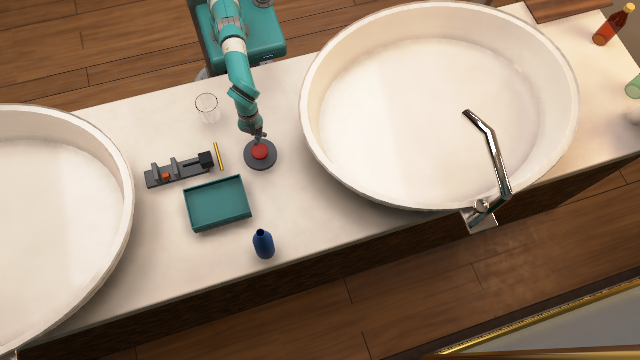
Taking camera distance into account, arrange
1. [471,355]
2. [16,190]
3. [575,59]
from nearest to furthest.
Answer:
[471,355] < [16,190] < [575,59]

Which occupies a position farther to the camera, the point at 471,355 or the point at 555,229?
the point at 555,229

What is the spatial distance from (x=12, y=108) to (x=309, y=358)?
1.522 metres

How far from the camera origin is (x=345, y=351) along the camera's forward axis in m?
2.097

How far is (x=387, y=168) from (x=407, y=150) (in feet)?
0.318

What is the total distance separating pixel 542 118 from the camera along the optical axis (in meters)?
1.585

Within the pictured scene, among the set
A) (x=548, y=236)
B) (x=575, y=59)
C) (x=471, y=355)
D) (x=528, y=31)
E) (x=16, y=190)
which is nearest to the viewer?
(x=471, y=355)

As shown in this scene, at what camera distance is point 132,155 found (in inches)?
58.63

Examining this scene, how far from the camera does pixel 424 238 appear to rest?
1916 millimetres

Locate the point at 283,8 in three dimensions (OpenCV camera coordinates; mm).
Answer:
(-224, -1051, 2806)

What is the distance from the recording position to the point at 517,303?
87.04 inches

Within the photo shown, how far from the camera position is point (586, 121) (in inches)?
63.48

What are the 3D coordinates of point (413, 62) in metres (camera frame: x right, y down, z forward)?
(0.338, -0.425, 1.657)

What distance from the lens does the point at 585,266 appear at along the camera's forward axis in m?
2.293

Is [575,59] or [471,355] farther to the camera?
[575,59]

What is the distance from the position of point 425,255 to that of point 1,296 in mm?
1733

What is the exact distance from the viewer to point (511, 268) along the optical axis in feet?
7.456

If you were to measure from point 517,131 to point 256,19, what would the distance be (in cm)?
105.4

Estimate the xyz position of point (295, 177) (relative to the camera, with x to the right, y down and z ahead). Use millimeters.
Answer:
(-80, -8, 1486)

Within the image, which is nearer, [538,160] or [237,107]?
[237,107]

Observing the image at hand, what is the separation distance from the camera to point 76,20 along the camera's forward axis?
2.706 metres

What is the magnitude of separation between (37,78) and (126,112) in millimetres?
1404

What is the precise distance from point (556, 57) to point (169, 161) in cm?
133.2
